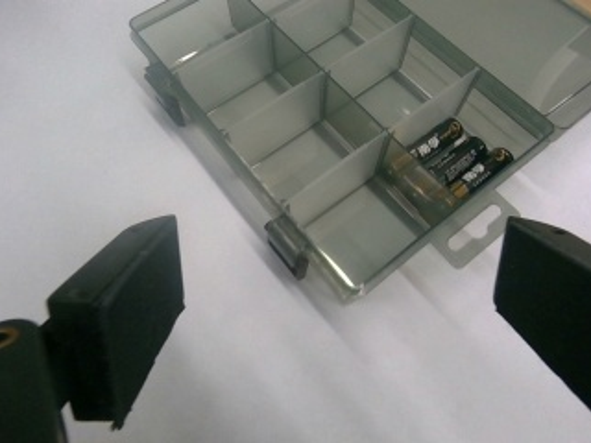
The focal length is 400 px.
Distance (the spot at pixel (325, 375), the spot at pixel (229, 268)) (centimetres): 7.2
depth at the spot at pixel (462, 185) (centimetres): 20.8
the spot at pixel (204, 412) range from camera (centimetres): 18.5
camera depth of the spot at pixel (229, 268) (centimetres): 21.1
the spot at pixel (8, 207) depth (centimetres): 22.8
